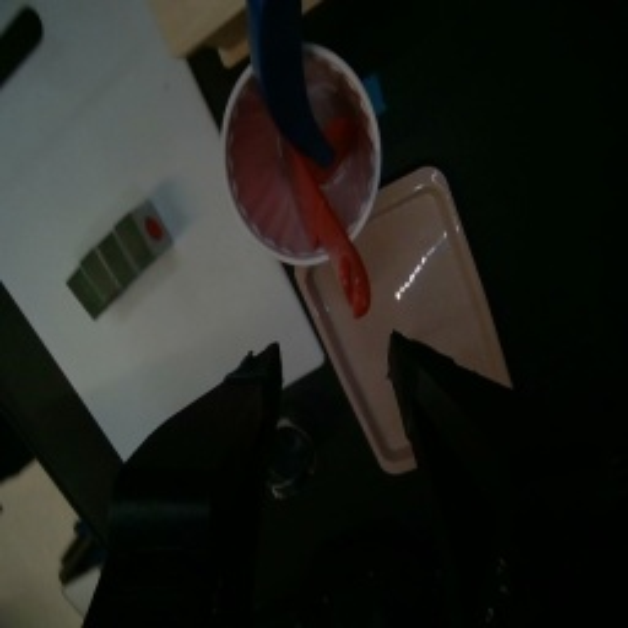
Question: In this picture, how far from the camera is the spot at pixel (3, 364)? [centimeters] Leave out the unit.
Answer: 44.3

Question: Do you think the spot at pixel (425, 195) or the spot at pixel (398, 344) is closer to the camera?
Answer: spot at pixel (398, 344)

Question: Is a pink plate in the frame? Reply YES or NO.
Answer: YES

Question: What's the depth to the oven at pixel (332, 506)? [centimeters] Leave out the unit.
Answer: Can't see any oven

